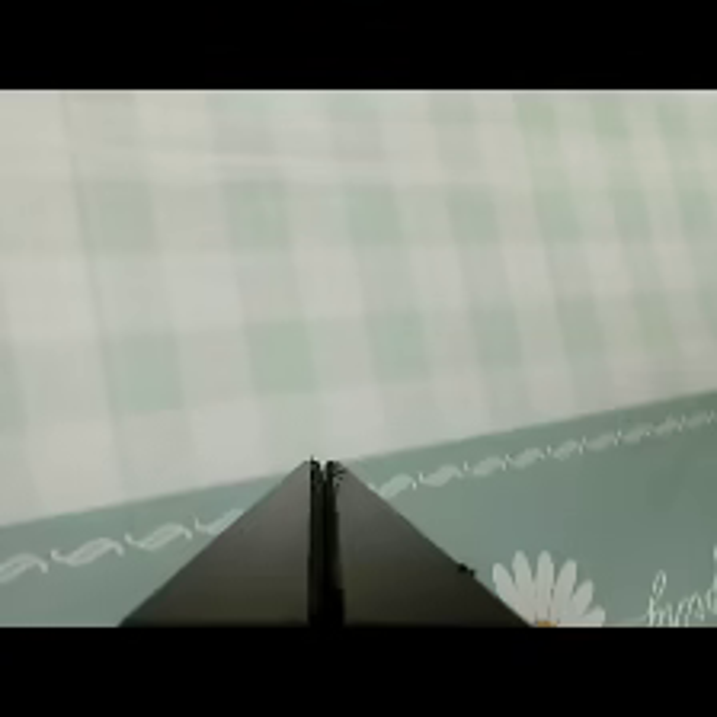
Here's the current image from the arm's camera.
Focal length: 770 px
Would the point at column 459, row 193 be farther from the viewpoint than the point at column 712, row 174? Nope
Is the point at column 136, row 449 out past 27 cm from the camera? Yep
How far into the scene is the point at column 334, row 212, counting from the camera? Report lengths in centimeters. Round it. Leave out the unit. 44
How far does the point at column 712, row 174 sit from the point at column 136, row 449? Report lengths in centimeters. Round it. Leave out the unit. 51
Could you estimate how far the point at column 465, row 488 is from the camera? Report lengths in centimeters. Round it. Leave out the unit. 46
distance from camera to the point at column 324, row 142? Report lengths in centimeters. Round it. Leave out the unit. 45
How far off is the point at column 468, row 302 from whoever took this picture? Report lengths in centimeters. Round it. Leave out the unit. 48
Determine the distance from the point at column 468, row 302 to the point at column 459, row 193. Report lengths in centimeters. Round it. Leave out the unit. 7
